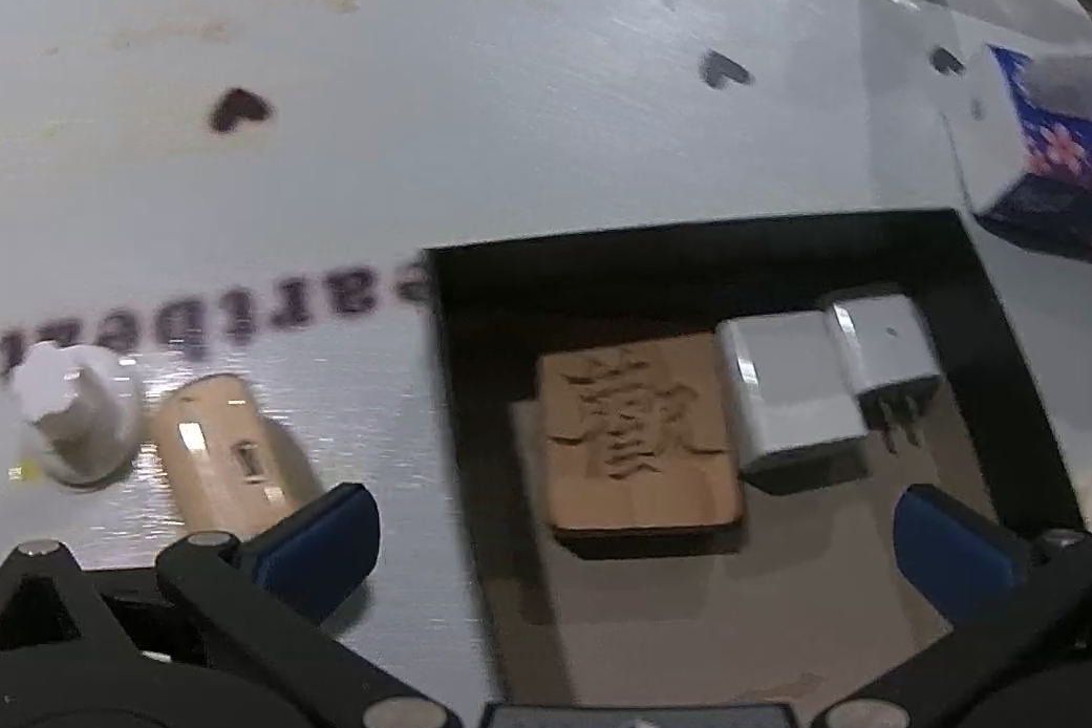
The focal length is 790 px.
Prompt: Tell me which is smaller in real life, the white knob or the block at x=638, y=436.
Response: The white knob.

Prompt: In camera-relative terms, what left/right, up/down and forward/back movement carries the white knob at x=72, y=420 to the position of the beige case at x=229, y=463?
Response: Right by 2.6 in / down by 0.3 in / back by 0.1 in.

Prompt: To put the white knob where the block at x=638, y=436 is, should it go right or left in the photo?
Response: Right.

